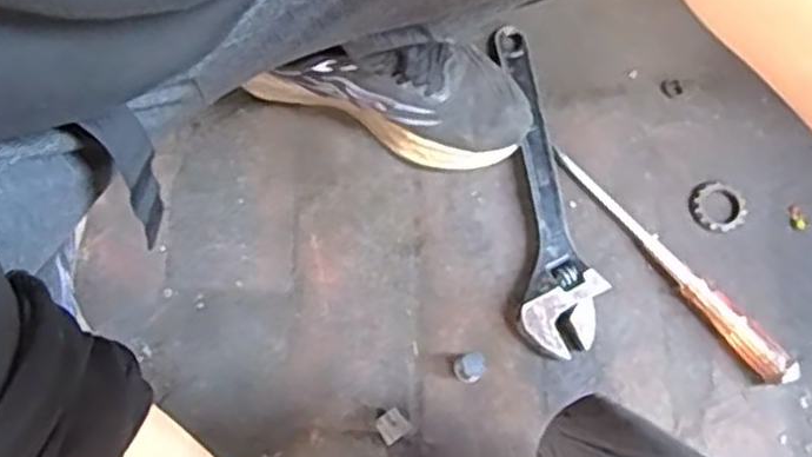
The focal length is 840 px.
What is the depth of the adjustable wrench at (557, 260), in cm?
69.1
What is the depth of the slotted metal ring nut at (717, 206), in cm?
70.8
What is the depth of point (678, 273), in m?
0.666
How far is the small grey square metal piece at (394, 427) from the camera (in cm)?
63.2
